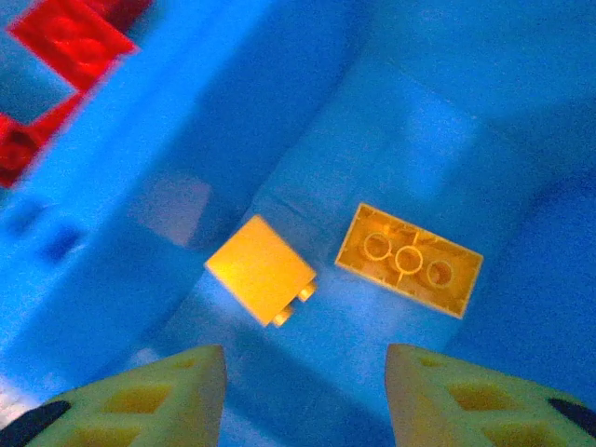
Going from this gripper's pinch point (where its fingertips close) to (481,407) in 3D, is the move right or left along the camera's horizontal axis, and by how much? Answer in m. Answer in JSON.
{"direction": "right", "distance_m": 0.035}

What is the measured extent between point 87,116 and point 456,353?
18.4 cm

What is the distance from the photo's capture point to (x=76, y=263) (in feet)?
0.28

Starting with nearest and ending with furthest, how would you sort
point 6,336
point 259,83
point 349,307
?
point 6,336
point 259,83
point 349,307

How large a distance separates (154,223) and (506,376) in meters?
0.10

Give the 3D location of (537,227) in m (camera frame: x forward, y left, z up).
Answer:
(0.180, -0.119, 0.000)

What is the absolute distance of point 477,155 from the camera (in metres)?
0.20

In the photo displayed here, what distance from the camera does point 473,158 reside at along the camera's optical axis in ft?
0.66

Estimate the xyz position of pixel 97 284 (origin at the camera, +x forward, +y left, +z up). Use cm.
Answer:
(10.0, 5.6, -1.6)

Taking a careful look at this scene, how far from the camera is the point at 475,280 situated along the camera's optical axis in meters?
0.17

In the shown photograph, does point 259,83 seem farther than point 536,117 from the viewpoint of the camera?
No

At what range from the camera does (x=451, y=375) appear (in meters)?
0.07

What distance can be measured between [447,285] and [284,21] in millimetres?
132

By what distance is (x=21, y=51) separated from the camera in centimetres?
20.3

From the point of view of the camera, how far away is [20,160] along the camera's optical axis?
0.18 metres

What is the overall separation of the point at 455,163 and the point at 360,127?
5.6 cm

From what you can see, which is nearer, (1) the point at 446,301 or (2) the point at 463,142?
(1) the point at 446,301

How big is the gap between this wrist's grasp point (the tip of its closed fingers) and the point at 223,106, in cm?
7.4

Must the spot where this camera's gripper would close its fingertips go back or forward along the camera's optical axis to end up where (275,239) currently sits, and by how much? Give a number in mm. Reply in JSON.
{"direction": "forward", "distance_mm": 71}

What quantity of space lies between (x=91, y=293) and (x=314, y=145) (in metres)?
0.14

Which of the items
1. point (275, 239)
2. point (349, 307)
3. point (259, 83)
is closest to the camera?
point (259, 83)

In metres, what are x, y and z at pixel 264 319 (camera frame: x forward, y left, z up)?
(0.159, 0.015, -0.040)

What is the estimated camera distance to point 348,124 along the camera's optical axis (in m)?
0.20

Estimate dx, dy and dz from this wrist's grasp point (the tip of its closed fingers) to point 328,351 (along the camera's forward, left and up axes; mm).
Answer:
(93, -13, -29)

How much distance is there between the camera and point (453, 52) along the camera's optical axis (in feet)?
0.54

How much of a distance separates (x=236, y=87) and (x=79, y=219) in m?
0.05
